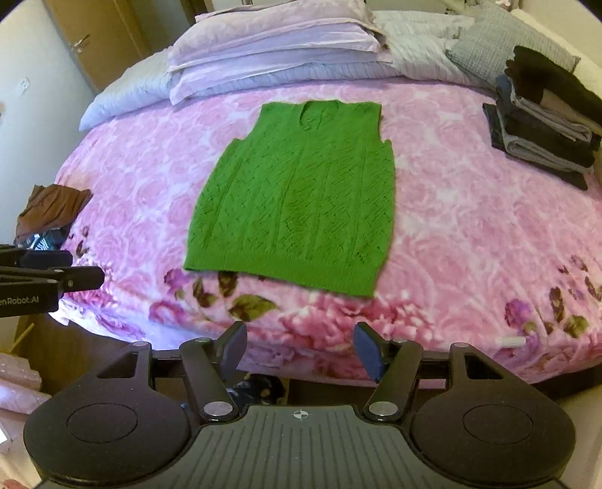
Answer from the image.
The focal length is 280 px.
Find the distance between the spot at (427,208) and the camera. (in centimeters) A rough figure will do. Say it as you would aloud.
forty-nine centimetres

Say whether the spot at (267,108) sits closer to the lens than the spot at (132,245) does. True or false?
false

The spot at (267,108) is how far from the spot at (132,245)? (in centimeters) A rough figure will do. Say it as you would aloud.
fifty-five centimetres

